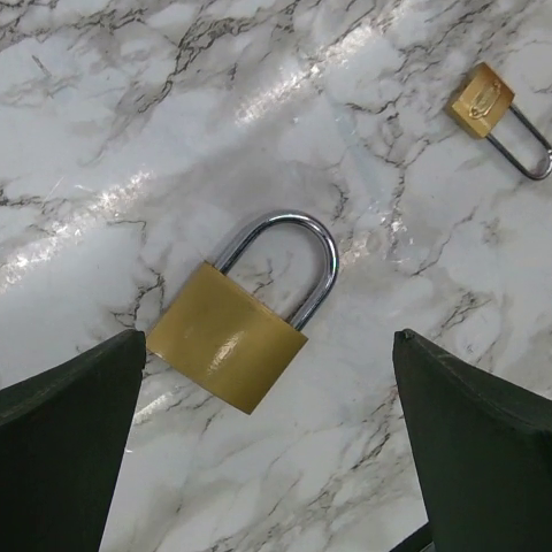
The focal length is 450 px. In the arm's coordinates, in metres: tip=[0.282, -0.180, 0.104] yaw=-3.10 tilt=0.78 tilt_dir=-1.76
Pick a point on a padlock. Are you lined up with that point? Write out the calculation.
Padlock: pixel (219, 336)
Spot straight below the gripper: (242, 303)
Offset right in the picture ≈ -0.011 m
Offset up in the picture ≈ -0.016 m
Picture right, in the arm's axes = (cos(yaw), sin(yaw)) = (cos(-3.10), sin(-3.10)) = (-0.999, -0.042)
Picture up, in the arm's axes = (-sin(yaw), cos(yaw)) = (0.042, -0.999)
Move = offset right × picture right + offset up × picture up = -0.011 × (-0.999, -0.042) + (-0.016) × (0.042, -0.999) = (0.010, 0.016) m
Goal = tip + move = (0.282, -0.180) + (0.010, 0.016) = (0.292, -0.164) m
Length of the move = √(0.010² + 0.016²) = 0.019 m
Lined up (within 0.02 m)? 0.019 < 0.02, so yes
